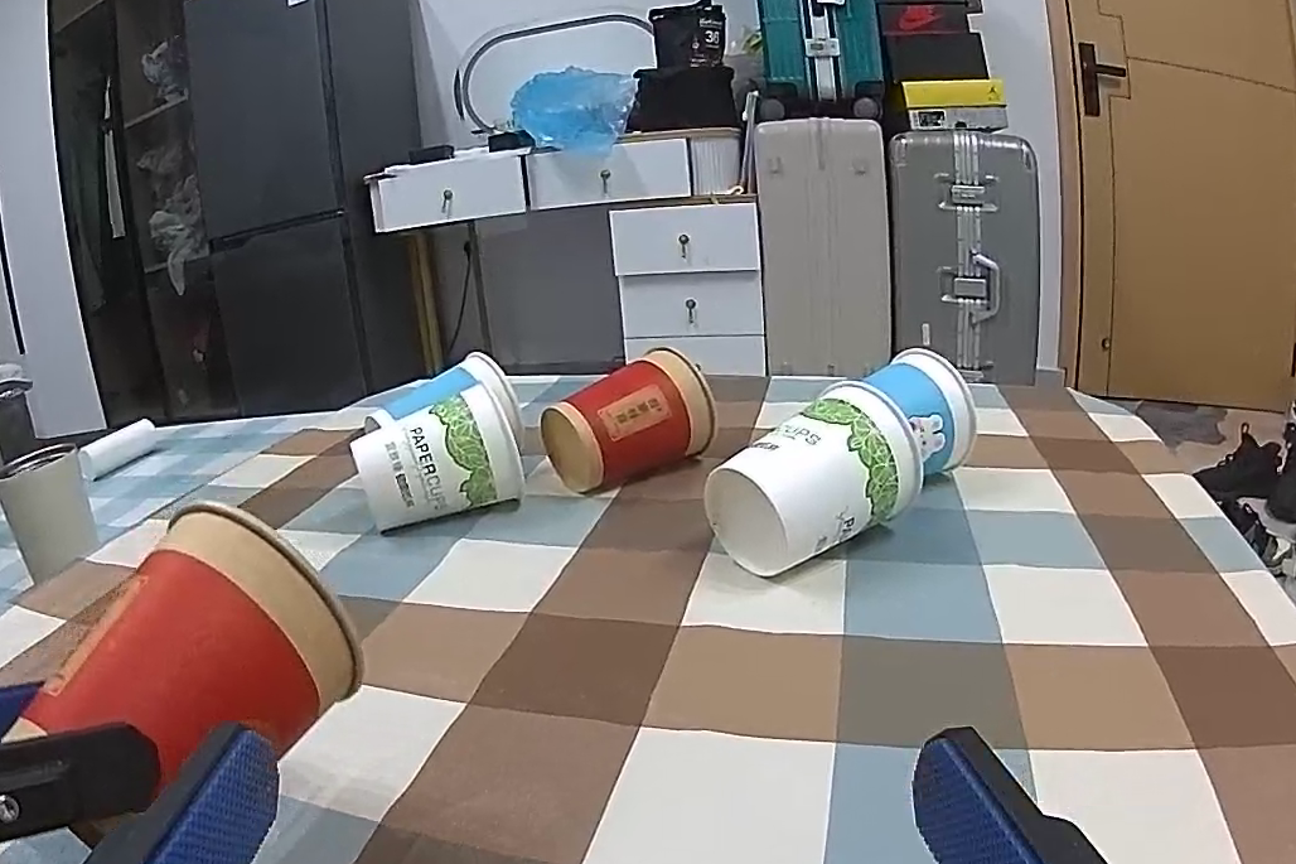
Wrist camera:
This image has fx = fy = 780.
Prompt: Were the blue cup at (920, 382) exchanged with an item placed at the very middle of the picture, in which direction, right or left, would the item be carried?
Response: right

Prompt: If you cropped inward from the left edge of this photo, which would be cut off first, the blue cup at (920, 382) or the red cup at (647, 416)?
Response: the red cup

